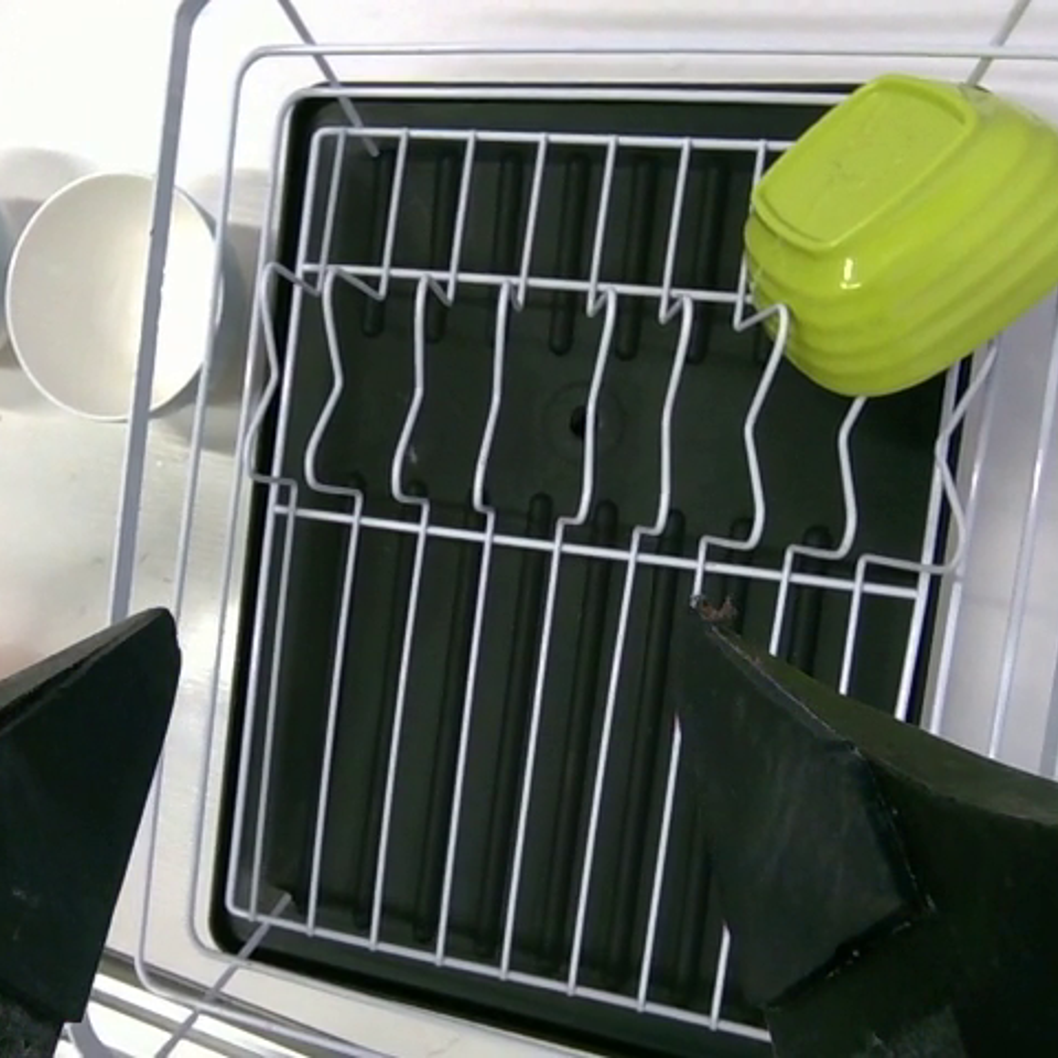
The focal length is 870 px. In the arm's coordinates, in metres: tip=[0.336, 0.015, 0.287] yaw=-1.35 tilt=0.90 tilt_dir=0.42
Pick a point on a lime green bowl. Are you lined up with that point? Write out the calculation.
Lime green bowl: at (931, 208)
Going straight down, the gripper lands at: (577, 568)
Error right in the image ≈ 0.113 m
Error up in the image ≈ 0.109 m
Image right, in the arm's axes = (cos(yaw), sin(yaw)) = (cos(-1.35), sin(-1.35)) = (0.219, -0.976)
Image up, in the arm's axes = (-sin(yaw), cos(yaw)) = (0.976, 0.219)
Move = error right × image right + error up × image up = 0.113 × (0.219, -0.976) + 0.109 × (0.976, 0.219) = (0.131, -0.086) m
Goal = tip + move = (0.336, 0.015) + (0.131, -0.086) = (0.467, -0.071) m
Distance to move = √(0.131² + (-0.086)²) = 0.157 m
Lined up (within 0.02 m)? 0.157 ≥ 0.02, so no
